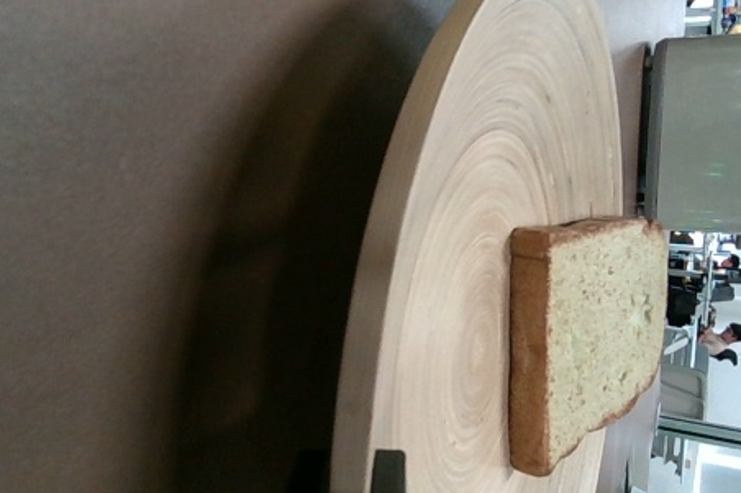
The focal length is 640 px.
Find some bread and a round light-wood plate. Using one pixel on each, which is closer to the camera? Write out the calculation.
Bread: at (587, 280), depth ≈ 30.3 cm
Round light-wood plate: at (504, 143), depth ≈ 24.8 cm
Comparison: 24.8 < 30.3
Answer: round light-wood plate
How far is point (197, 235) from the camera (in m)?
0.138
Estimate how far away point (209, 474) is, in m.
0.146
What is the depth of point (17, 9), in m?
0.099
